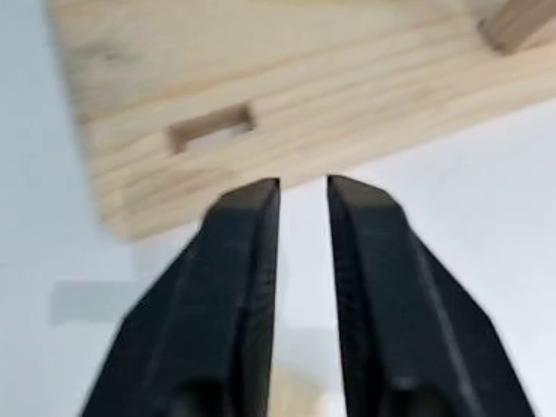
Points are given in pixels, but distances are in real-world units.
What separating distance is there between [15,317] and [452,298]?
6.77 inches

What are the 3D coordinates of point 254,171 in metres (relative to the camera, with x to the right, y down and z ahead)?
(-0.009, -0.014, 0.173)

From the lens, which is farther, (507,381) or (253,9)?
(253,9)

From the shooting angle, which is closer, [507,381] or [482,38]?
[507,381]

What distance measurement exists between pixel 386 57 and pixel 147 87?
10.0cm

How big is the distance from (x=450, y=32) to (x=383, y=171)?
0.215ft

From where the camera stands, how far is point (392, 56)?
0.184 metres

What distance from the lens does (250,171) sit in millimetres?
173

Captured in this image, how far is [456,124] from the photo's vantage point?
189mm

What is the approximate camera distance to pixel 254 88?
181 mm

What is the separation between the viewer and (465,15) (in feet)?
0.617

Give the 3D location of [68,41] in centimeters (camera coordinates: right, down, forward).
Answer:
(-9.1, -7.3, 19.5)

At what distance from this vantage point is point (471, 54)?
0.599 feet

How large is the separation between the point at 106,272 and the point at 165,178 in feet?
0.151

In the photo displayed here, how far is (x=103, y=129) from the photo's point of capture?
0.595ft

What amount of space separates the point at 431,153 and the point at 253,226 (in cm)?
13.9

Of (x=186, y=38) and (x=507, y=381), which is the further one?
(x=186, y=38)

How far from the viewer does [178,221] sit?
0.570ft

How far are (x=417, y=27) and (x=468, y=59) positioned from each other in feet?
0.082

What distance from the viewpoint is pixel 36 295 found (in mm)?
186

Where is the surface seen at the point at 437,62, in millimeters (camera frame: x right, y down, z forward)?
(66, -61, 182)
